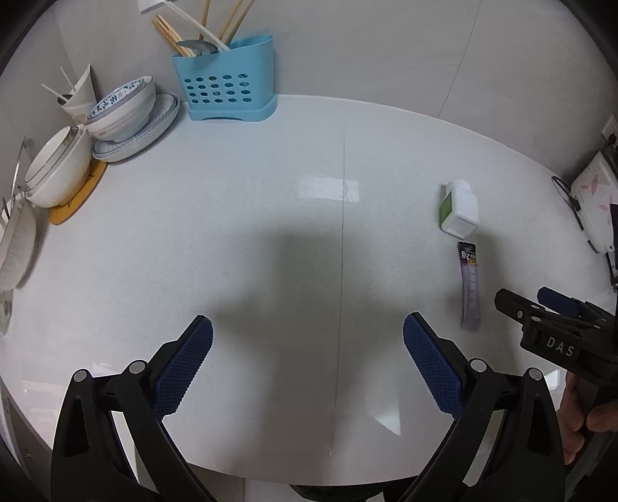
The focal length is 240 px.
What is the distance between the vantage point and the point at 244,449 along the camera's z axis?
15.3 cm

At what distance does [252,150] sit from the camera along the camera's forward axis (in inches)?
11.67

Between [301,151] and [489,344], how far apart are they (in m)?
0.333

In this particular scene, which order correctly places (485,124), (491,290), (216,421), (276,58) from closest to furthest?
(216,421) → (491,290) → (276,58) → (485,124)

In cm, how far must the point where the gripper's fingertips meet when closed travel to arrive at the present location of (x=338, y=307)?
8.8

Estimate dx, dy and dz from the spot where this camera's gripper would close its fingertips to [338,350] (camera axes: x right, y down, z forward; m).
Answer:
(0.028, 0.049, 0.065)

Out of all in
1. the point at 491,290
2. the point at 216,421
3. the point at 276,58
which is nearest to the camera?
the point at 216,421

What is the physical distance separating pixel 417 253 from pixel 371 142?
0.585 feet

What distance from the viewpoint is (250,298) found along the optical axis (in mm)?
213

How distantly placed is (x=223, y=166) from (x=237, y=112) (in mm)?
110

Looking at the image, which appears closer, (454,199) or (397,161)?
(454,199)

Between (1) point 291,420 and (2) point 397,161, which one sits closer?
(1) point 291,420

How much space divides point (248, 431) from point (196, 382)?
0.065m

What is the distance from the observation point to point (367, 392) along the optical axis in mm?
179

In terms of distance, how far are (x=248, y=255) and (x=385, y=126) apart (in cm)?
29.3

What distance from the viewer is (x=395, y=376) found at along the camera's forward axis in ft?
0.606

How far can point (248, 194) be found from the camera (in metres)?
0.264

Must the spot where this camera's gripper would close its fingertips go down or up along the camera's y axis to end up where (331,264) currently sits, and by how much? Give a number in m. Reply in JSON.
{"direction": "up", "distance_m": 0.025}

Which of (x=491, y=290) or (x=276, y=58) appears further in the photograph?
(x=276, y=58)

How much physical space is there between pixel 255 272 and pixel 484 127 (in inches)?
20.39

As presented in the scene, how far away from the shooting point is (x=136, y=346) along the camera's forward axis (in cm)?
18.6

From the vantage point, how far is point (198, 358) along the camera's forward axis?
9.2cm

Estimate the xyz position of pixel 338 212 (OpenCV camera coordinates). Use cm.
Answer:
(3.4, -4.5, 25.5)

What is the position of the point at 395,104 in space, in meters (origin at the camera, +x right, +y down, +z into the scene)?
(0.163, -0.275, 0.353)

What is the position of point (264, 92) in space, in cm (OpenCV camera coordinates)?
(-6.3, -24.2, 29.5)

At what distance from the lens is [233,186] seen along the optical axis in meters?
0.269

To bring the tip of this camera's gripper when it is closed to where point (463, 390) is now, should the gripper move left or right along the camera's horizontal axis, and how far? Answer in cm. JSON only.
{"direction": "right", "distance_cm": 5.2}
